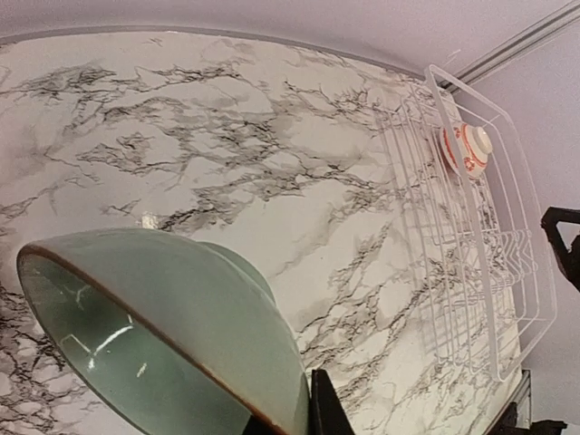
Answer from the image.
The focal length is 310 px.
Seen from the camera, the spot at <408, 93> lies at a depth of 50 centimeters.
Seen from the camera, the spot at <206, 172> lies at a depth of 28 centimeters.
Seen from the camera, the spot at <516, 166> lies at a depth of 55 centimeters.
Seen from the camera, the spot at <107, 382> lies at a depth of 11 centimeters.
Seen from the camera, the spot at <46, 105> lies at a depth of 21 centimeters.
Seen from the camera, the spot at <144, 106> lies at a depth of 26 centimeters.
